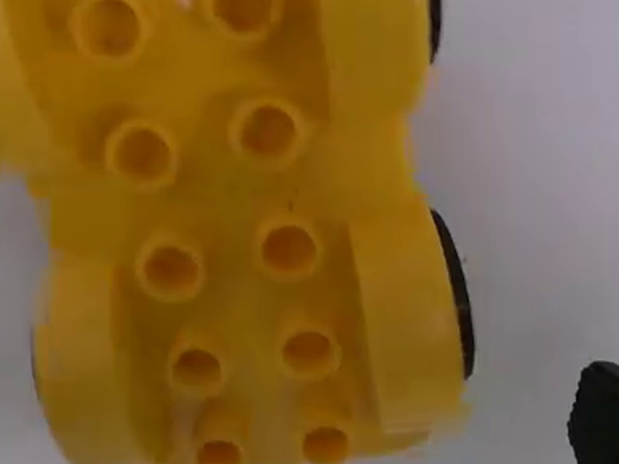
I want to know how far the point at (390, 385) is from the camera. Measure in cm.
8.2
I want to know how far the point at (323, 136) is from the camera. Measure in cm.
7.6
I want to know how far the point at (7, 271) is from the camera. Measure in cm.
10.9
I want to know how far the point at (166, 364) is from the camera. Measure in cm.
8.7
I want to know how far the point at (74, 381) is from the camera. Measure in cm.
7.9
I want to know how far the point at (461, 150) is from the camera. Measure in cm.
10.5
